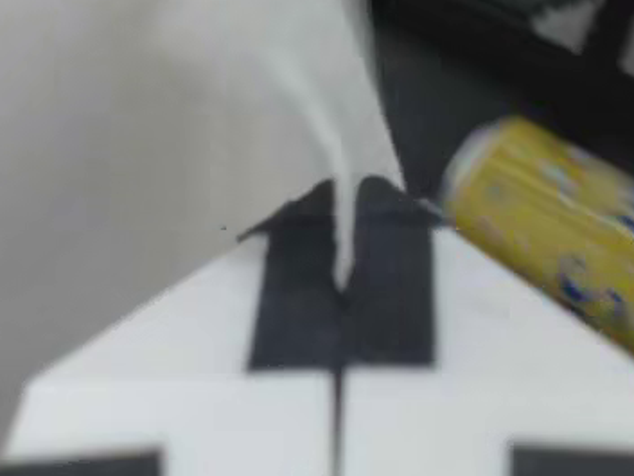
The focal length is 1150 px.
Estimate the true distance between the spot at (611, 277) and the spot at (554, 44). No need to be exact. 23 centimeters
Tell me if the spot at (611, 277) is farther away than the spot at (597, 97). no
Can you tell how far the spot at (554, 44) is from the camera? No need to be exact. 62 centimeters
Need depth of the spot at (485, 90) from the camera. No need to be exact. 60 centimeters
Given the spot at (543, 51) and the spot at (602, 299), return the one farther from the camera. the spot at (543, 51)
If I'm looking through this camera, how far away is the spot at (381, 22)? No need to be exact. 64 centimeters
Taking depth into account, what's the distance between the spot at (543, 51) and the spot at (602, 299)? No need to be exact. 23 centimeters
